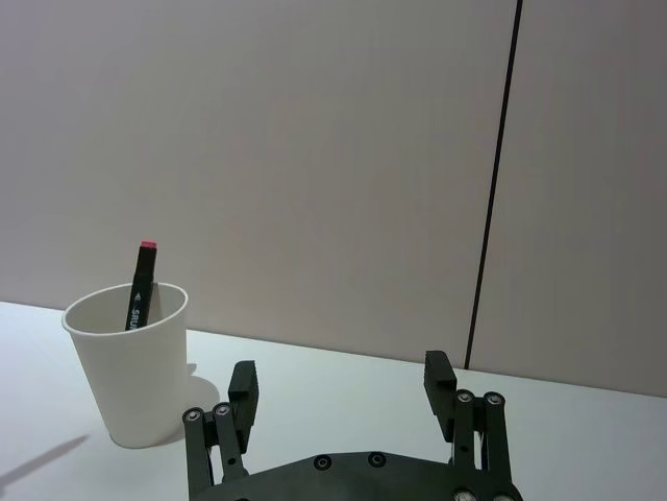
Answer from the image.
[INFO] estimated depth of the surface at x=595, y=122: 32.2 cm
[INFO] the surface at x=519, y=158 distance to camera: 34.4 cm
[INFO] closest to lens, the surface at x=233, y=327 or the surface at x=564, y=223: The surface at x=564, y=223
[INFO] estimated depth of the surface at x=59, y=279: 52.0 cm
[INFO] depth to the surface at x=502, y=215: 36.5 cm
